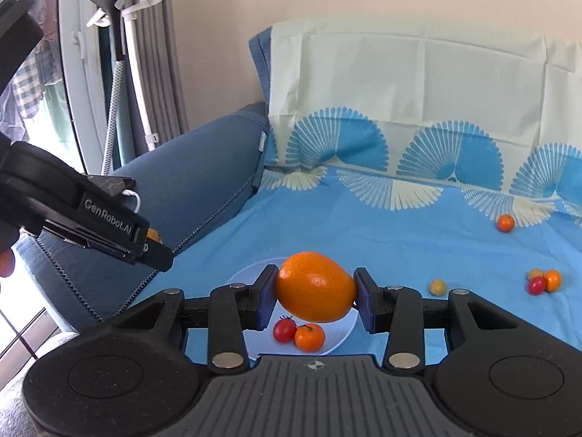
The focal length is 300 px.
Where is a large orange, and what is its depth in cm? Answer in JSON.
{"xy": [314, 288], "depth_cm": 11.7}
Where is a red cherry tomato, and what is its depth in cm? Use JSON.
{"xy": [285, 327], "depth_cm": 35.1}
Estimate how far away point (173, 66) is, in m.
0.97
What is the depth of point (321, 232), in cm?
56.7
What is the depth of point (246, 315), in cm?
9.1
